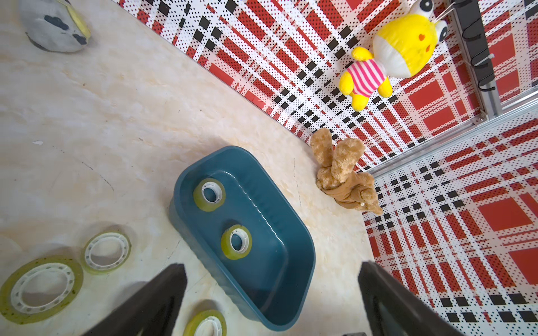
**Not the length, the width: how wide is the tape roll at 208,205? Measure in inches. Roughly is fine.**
2

